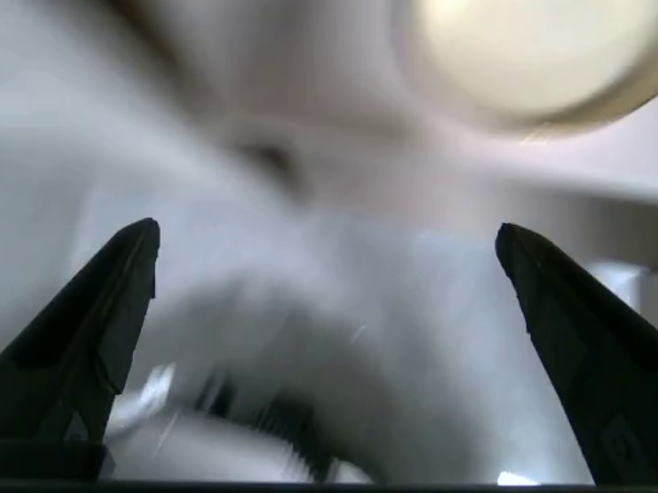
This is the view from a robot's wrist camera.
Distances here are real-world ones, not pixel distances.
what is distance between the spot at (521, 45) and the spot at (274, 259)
The distance is about 51 cm.
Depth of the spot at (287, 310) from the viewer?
Around 72 cm.
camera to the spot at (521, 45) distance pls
I'd estimate 29 cm.
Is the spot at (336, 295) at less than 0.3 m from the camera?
No.
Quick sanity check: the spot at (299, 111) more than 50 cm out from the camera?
No.
